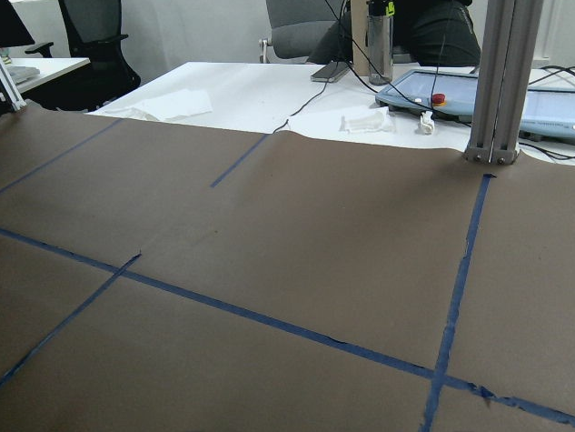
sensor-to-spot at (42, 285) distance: 553 mm
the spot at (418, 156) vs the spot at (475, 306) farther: the spot at (418, 156)
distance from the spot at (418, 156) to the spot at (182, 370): 476 mm
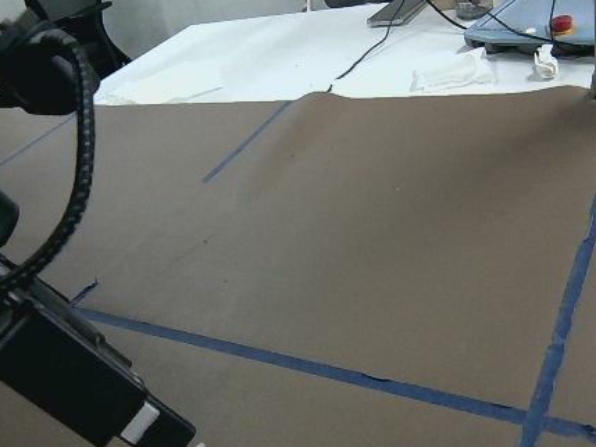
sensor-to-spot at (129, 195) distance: 736 mm
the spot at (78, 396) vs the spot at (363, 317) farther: the spot at (363, 317)
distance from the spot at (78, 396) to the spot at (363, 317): 244 mm
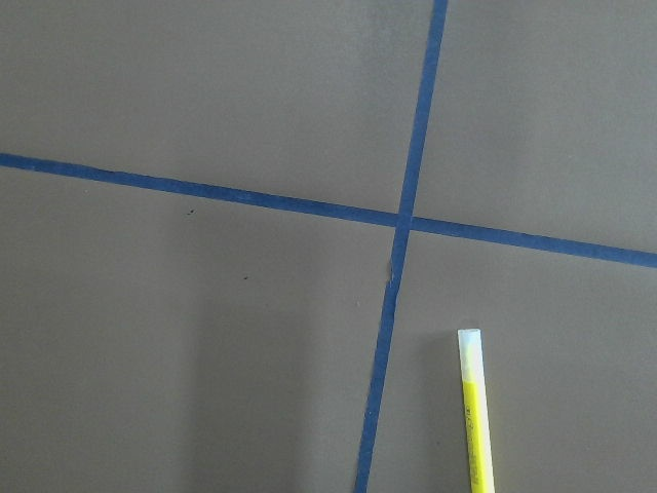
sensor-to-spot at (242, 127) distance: 358 mm
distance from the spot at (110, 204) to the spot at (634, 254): 390 mm
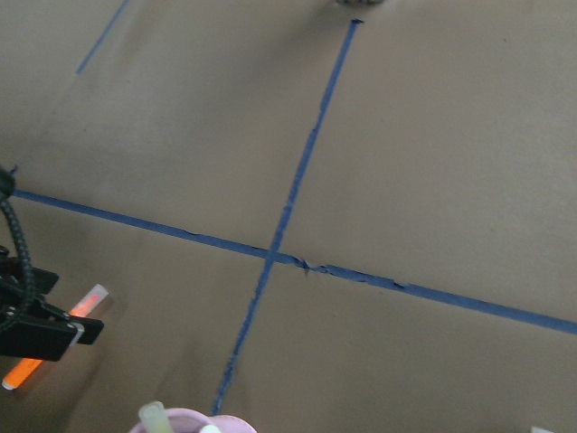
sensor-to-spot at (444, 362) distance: 357 mm
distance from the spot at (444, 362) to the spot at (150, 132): 439 mm
